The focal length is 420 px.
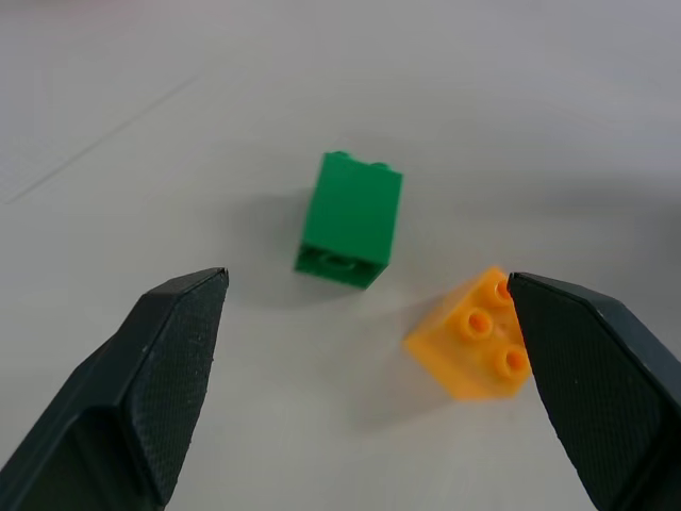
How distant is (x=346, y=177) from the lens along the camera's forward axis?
0.504 ft

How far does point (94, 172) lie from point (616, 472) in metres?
0.197

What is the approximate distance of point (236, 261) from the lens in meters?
0.164

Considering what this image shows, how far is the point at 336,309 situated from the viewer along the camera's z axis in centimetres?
16.3

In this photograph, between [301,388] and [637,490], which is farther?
[301,388]

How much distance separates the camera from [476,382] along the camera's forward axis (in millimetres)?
135

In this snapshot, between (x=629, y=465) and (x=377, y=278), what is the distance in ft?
0.372

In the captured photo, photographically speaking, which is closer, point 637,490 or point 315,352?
point 637,490

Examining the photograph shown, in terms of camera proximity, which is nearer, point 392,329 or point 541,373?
point 541,373

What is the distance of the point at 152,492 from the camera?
6.4 centimetres

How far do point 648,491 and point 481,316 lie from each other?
75 millimetres

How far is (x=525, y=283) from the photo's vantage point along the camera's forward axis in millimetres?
96

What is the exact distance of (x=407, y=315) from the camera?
16.5 cm

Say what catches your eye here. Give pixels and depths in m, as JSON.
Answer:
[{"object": "upright orange-yellow cube", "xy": [476, 336], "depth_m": 0.131}, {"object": "green cube", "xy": [351, 221], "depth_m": 0.147}]

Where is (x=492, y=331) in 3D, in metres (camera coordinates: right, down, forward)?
(0.048, 0.024, 0.133)

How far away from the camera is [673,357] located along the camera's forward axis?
0.063m

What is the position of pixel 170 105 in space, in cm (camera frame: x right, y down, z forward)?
(-7.9, -7.0, 19.2)
